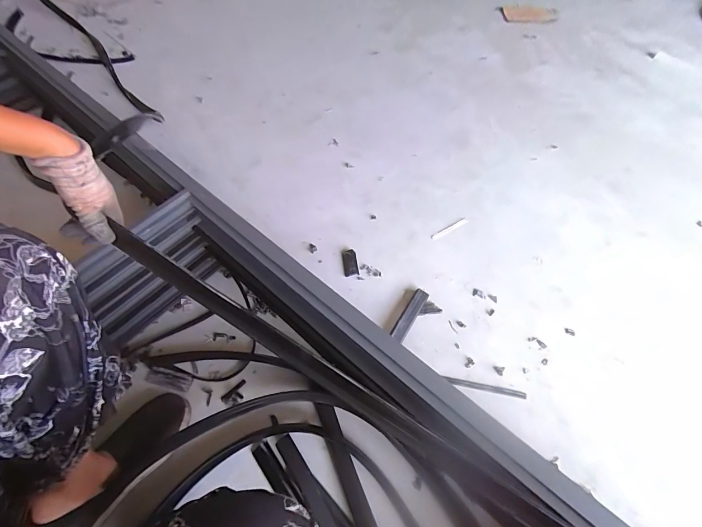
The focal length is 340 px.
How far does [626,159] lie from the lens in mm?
1012

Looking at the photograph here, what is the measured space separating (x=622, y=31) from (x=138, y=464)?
6.849ft

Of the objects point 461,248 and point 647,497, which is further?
point 461,248

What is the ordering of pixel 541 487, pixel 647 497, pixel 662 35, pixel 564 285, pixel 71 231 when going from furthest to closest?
pixel 662 35, pixel 564 285, pixel 647 497, pixel 71 231, pixel 541 487

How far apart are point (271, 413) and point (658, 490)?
68.1 cm

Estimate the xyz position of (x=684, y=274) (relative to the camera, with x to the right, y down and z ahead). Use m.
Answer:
(0.765, 0.026, 0.793)

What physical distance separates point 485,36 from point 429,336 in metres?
1.247

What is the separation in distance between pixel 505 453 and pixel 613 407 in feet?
1.253

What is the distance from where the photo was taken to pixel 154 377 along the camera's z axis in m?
0.685

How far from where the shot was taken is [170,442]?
56.1 cm

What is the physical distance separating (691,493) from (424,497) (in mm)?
452

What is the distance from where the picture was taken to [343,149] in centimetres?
104.2

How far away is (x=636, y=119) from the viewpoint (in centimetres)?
110.8

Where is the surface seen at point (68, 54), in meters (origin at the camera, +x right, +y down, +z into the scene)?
(-1.183, -0.876, 1.440)

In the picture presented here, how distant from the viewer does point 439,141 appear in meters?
1.027

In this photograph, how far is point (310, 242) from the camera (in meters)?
0.854

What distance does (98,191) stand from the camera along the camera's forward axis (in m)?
0.429

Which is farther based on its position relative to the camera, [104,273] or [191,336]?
[191,336]

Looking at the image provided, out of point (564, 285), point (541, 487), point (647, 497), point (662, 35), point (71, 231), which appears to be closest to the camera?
point (541, 487)

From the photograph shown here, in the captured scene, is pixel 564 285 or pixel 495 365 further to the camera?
pixel 564 285

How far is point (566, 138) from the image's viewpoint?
1.055 metres

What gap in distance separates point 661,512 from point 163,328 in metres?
0.989

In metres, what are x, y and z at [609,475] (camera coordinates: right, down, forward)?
(0.446, 0.364, 0.595)
